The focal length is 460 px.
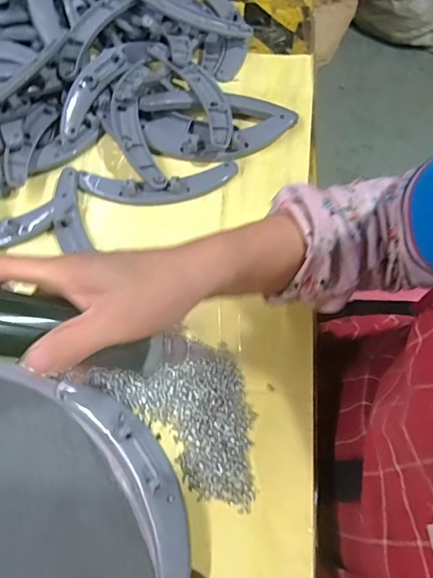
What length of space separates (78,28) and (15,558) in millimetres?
549

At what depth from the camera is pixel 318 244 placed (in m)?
0.321

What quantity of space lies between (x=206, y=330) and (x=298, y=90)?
1.080ft

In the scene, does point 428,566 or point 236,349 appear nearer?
point 428,566

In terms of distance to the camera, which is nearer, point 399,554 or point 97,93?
point 399,554

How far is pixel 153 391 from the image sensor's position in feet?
1.273

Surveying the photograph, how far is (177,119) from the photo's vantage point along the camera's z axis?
519 mm

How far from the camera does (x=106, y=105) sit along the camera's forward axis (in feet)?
1.690

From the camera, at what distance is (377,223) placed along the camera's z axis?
34.2 centimetres

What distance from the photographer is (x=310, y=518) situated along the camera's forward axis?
35.2cm

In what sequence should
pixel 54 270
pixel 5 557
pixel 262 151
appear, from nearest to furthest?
pixel 54 270, pixel 5 557, pixel 262 151

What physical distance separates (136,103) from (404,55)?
1.404 meters

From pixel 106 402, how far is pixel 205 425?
0.269 ft

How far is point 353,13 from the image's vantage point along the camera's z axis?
156.3cm

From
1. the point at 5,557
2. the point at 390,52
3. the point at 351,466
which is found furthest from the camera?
the point at 390,52

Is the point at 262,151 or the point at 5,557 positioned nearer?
the point at 5,557

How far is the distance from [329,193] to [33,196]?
325 mm

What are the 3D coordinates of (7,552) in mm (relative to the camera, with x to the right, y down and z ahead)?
(-150, 188, 328)

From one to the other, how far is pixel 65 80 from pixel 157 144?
0.130 metres

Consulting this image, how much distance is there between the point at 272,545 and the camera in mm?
342

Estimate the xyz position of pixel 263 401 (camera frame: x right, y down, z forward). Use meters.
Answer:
(0.039, 0.093, 0.389)

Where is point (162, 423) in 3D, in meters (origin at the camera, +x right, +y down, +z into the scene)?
(-0.044, 0.109, 0.378)

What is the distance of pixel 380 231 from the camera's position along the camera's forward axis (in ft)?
1.134
